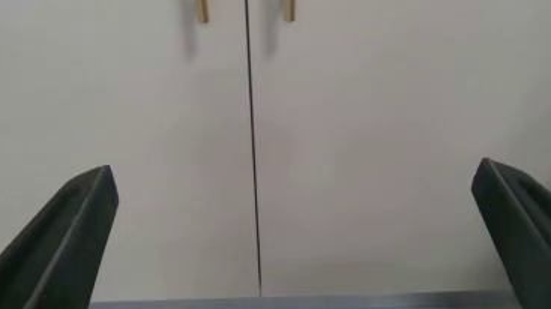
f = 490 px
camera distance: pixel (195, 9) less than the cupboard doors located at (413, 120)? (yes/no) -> yes
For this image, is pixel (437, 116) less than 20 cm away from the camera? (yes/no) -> no
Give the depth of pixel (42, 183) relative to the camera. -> 62.6 cm.
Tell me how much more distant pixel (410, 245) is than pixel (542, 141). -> By about 11.1 cm.
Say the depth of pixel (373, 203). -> Estimated at 67.1 cm.
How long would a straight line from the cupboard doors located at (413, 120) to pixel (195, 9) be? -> Straight line: 28.2 cm.
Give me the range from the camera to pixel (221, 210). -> Around 67.1 cm.
